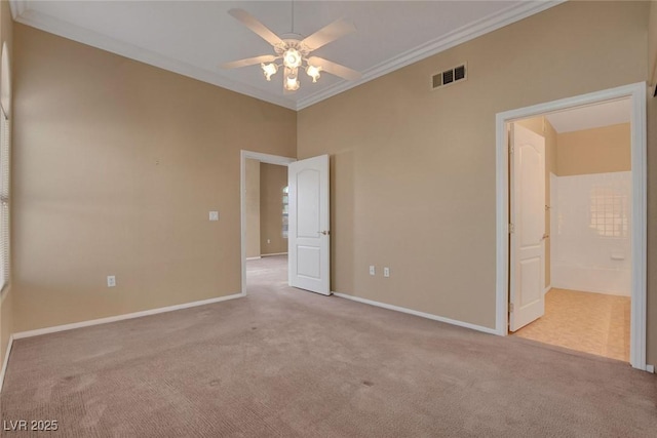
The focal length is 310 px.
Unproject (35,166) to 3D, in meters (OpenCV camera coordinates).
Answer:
(-2.87, -0.51, 3.05)

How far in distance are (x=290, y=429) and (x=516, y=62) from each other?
353 cm

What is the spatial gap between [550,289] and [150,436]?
5.96 meters

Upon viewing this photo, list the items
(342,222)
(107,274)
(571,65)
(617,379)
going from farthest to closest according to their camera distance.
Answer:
(342,222) > (107,274) > (571,65) > (617,379)

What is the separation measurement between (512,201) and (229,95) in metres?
3.88

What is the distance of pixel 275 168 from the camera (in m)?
9.95

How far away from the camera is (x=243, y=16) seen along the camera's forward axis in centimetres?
205

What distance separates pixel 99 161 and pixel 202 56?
1699mm

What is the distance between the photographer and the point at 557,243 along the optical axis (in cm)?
558

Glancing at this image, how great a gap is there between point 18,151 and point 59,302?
59.9 inches

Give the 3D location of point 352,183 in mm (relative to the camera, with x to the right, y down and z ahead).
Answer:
(347, -516, 4465)

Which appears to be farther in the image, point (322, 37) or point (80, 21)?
point (80, 21)

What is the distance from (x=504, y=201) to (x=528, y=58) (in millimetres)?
1324

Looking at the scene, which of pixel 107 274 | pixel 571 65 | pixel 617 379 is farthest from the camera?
pixel 107 274

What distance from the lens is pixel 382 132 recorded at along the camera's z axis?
13.4 feet

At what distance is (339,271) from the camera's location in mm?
4656

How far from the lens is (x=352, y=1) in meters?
2.77

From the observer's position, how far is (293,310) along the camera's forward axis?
3.91 metres

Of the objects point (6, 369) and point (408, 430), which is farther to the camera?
point (6, 369)

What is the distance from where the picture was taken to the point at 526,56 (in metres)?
2.88

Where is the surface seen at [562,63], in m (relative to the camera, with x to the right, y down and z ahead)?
(2.02, -1.35, 2.68)

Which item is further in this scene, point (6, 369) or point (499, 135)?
point (499, 135)

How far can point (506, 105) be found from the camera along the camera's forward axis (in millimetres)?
3002
